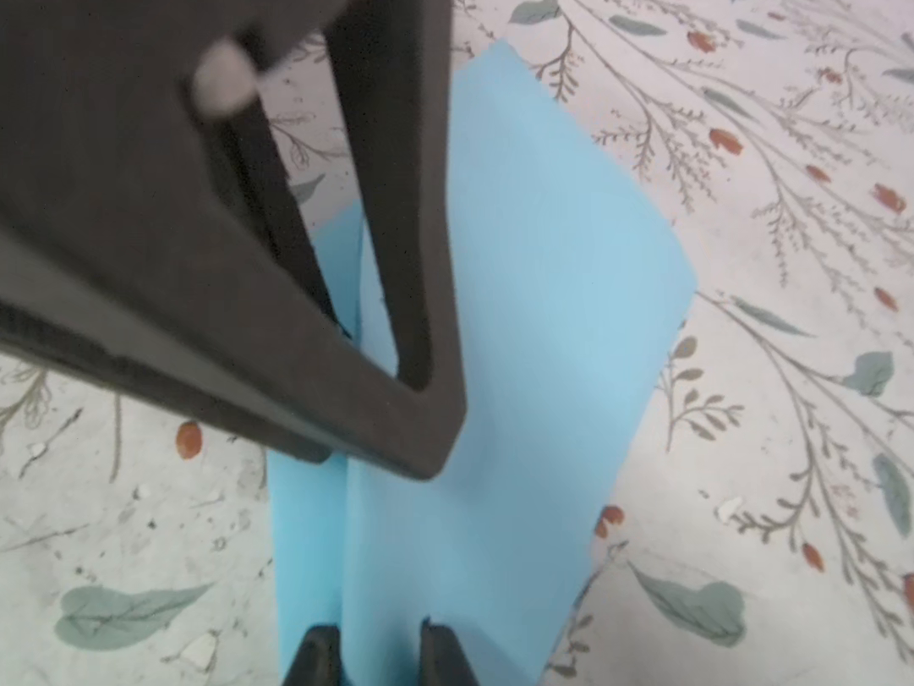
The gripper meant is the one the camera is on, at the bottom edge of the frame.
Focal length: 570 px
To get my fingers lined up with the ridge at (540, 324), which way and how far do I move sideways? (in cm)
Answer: It's 4.5 centimeters to the right.
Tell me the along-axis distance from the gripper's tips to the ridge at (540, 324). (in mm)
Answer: The ridge at (540, 324) is 79 millimeters ahead.
